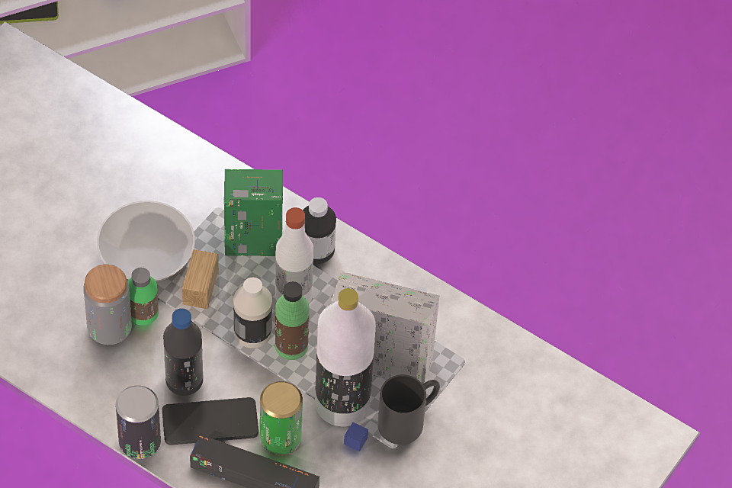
Q1. Please tell me the depth of the phone at (x=210, y=420) as seen from the camera. Round it.
A1. The phone at (x=210, y=420) sits 4.1m from the camera.

Q2. Which one is closer to the lens, the spot at (x=136, y=117) or the spot at (x=496, y=203), in this image?
A2. In the depth comparison of the spot at (x=136, y=117) and the spot at (x=496, y=203), the closer one is the spot at (x=136, y=117).

Q3. For this photo, is the spot at (x=478, y=137) or the spot at (x=111, y=278) closer to the camera?
A3. When the spot at (x=478, y=137) and the spot at (x=111, y=278) are compared by distance to the camera, the closer is the spot at (x=111, y=278).

Q4. depth from camera for the spot at (x=137, y=315)
Round it.
A4. The depth of the spot at (x=137, y=315) is 4.2m.

Q5. What depth does the camera see the bottle at (x=292, y=322) at? Round it.
A5. The picture puts the bottle at (x=292, y=322) at a depth of 4.1m.

Q6. Depth reading at the spot at (x=319, y=253)? Round it.
A6. The depth of the spot at (x=319, y=253) is 4.3m.

